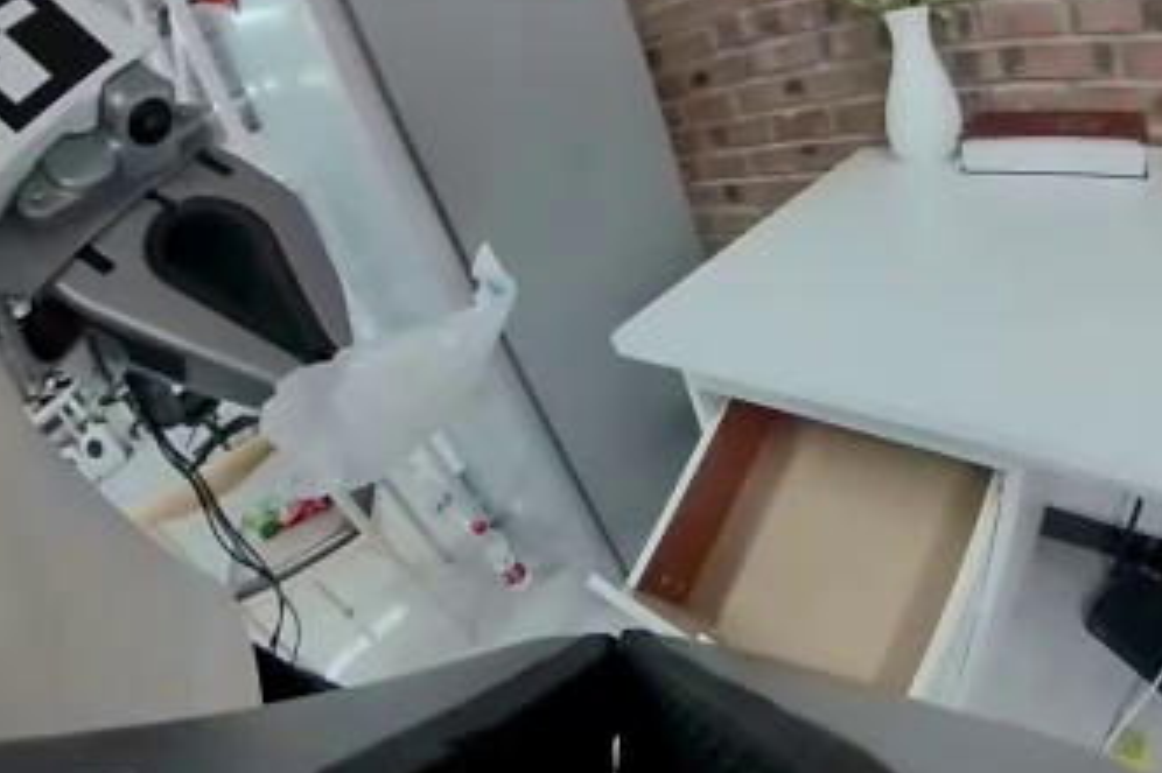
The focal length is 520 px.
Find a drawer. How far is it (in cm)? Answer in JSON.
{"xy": [834, 543], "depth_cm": 54.9}
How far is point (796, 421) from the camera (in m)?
0.664
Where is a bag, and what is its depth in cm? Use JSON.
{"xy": [386, 386], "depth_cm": 16.7}
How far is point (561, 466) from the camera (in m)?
1.037
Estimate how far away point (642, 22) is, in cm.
102.2
